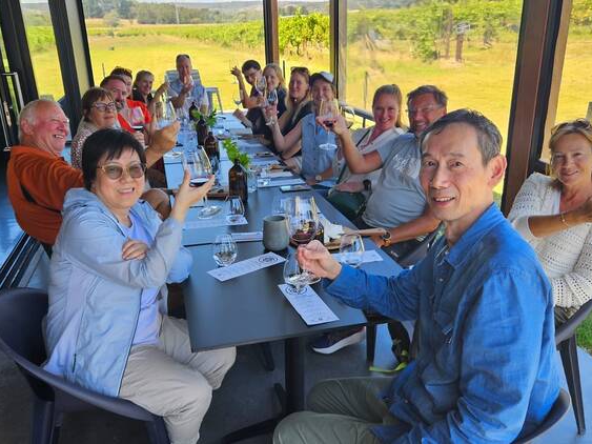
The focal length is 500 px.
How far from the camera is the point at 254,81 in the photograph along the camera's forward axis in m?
6.04

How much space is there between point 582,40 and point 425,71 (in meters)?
3.08

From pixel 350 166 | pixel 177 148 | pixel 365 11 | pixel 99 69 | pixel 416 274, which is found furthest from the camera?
pixel 99 69

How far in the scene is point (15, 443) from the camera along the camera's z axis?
2.22m

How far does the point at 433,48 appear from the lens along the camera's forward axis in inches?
240

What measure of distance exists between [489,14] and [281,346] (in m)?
3.87

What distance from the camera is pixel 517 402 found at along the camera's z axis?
1.10 metres

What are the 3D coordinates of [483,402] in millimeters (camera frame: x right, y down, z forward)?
(419, 403, 1126)

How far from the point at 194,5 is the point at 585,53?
8188mm

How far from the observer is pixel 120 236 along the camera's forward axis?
177cm

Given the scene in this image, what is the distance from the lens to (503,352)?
110 centimetres

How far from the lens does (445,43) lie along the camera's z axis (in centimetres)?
588

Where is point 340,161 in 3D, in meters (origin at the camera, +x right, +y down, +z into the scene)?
(0.33, -0.46, 3.81)

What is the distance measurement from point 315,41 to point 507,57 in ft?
13.9

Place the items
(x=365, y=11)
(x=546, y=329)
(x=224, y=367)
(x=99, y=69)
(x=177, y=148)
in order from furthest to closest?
(x=99, y=69)
(x=365, y=11)
(x=177, y=148)
(x=224, y=367)
(x=546, y=329)

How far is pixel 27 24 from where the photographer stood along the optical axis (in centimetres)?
593

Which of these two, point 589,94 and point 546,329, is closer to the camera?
point 546,329

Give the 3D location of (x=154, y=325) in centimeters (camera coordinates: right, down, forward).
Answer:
(-57, 42, 202)

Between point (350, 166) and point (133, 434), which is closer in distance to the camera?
point (133, 434)

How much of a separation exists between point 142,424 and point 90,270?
0.97m

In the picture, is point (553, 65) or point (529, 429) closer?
point (529, 429)

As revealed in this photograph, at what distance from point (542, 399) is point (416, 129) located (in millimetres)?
1997

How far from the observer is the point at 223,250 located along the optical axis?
6.70 feet
